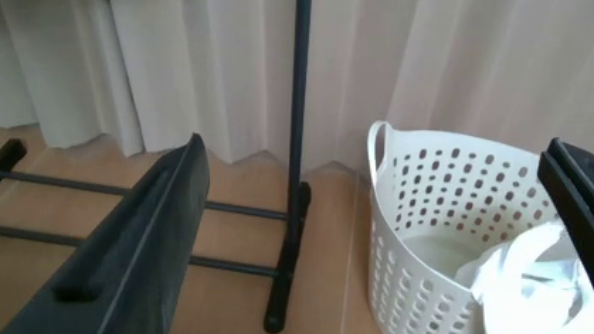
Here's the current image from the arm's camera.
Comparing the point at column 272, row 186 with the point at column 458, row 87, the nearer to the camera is the point at column 458, row 87.
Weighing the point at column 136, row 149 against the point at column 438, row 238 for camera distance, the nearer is the point at column 438, row 238.
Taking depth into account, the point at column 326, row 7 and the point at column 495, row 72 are 15.5 inches apart.
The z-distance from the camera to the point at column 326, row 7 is 37.3 inches.
